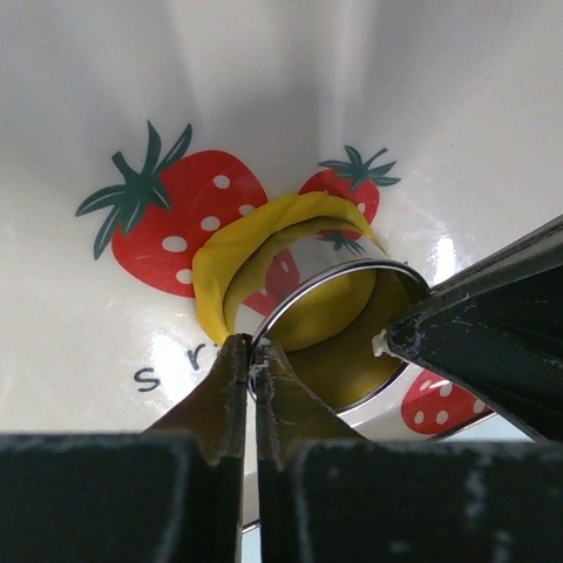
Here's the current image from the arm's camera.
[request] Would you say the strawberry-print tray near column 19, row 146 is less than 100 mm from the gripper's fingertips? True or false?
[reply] True
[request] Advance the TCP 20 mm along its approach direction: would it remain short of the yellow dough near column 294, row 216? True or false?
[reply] True
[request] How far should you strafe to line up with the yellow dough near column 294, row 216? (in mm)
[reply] Best guess: 13 mm right.
